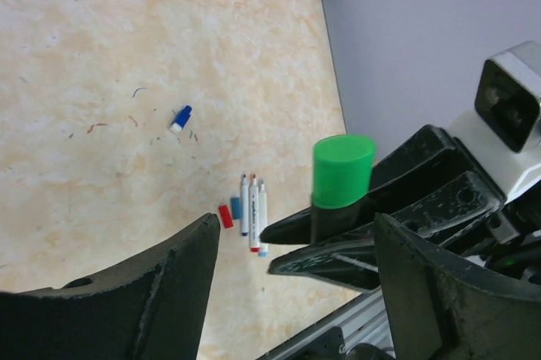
After the wrist spins the camera half a turn around its viewing axis, where would the capped pen @ x=342, y=170 be relative to the short blue-and-white stub @ x=181, y=118: right or left? Answer: Left
If the short blue-and-white stub @ x=181, y=118 were picked up and set down right beside the capped pen @ x=342, y=170, would it have moved mostly toward the camera or away from the camera? Answer: Toward the camera
Once the image is turned upside down by a half-turn rotation, is the capped pen @ x=342, y=170 on the right or left of the short blue-and-white stub @ x=181, y=118? Answer: Left
Suppose scene points in front of the lens get negative z values. Which object's z is the maximum of the two, the capped pen @ x=342, y=170 or the short blue-and-white stub @ x=181, y=118? Answer: The capped pen
